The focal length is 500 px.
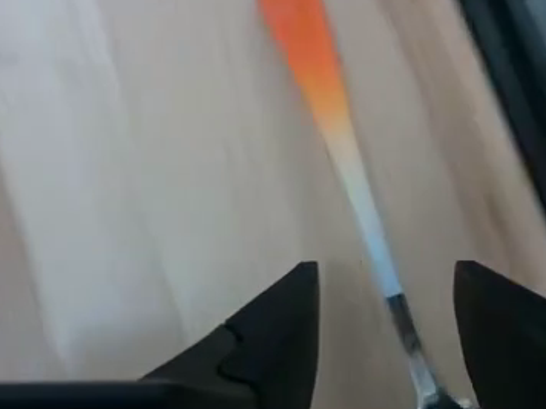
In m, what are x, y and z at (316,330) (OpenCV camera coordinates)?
(0.009, 0.024, 0.096)

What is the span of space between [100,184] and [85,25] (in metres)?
0.044

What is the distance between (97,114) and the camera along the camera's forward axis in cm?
13.3

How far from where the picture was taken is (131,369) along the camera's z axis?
121 millimetres

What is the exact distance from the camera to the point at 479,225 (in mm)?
125

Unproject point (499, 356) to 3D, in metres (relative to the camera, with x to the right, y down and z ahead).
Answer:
(0.038, 0.025, 0.078)

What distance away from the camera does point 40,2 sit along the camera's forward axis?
0.459ft

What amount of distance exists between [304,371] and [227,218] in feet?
0.169

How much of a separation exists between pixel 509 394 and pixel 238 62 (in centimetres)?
10.3

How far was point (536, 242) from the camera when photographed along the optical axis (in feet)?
0.405

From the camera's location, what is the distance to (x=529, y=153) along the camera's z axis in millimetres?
127

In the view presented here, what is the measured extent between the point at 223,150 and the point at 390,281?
54mm

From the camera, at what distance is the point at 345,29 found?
137 millimetres

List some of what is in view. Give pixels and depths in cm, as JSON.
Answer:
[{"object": "orange-handled spoon", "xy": [336, 117], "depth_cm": 13.0}]

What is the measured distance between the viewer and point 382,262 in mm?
124
